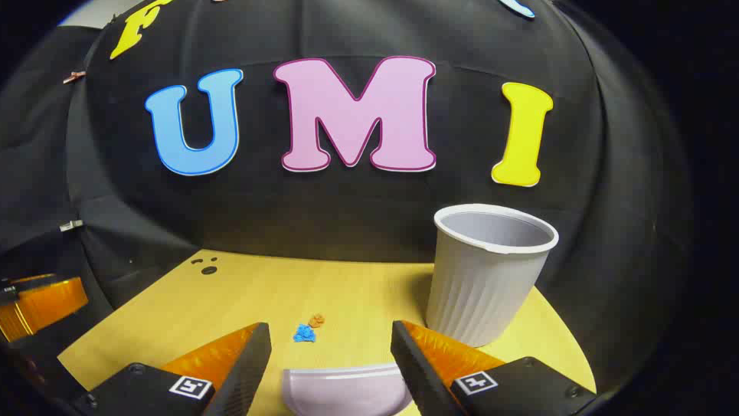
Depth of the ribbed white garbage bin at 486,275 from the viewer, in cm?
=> It's about 31.2 centimetres away.
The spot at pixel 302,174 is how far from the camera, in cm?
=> About 59.2 centimetres.
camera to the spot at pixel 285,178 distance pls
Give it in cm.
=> It's roughly 59.7 centimetres from the lens.
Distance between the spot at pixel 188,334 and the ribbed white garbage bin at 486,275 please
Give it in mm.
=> About 564 millimetres apart.
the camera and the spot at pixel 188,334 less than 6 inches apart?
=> no
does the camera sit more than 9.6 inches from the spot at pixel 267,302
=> yes
